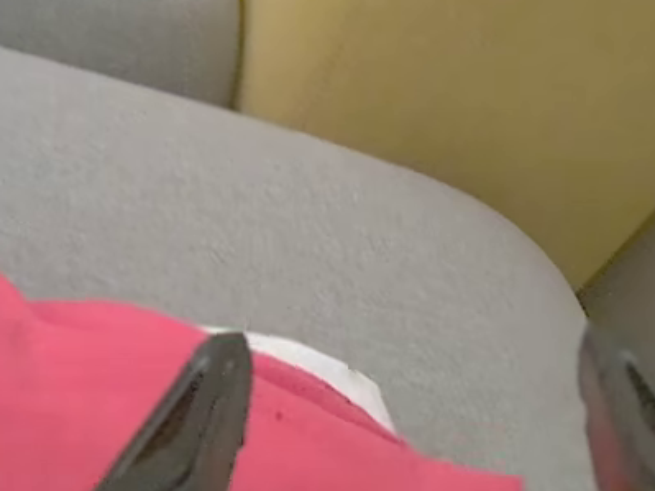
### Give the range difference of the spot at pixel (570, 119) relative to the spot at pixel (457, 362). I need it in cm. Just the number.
14.1

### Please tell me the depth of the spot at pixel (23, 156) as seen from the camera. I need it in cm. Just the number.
32.1

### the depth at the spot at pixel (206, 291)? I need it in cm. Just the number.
30.5

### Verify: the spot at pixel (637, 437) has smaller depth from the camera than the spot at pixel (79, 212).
Yes

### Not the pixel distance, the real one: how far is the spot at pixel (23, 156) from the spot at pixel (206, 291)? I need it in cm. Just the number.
8.8

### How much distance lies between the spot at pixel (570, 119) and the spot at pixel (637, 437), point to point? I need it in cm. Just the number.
42.2

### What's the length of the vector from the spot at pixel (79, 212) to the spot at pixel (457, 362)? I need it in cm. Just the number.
15.9

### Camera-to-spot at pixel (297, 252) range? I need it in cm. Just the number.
34.7

